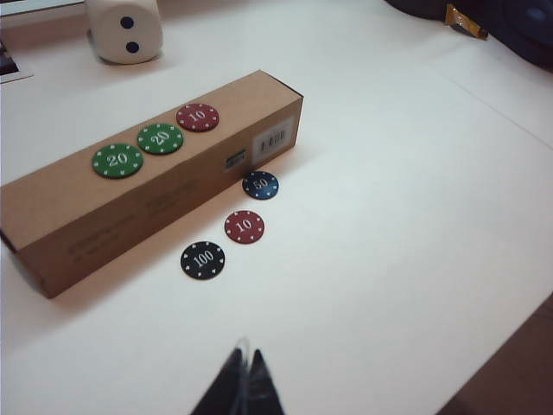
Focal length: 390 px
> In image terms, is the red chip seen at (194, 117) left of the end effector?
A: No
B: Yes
B
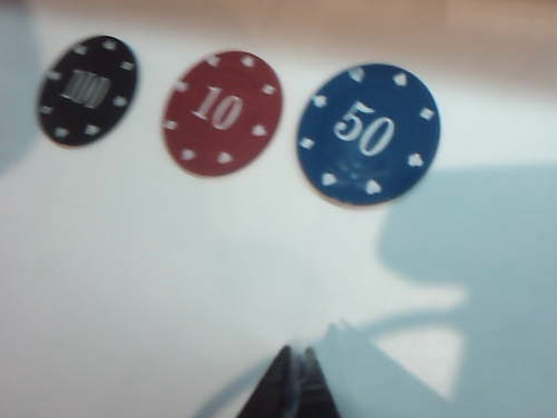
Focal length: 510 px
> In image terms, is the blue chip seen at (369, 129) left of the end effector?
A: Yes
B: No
B
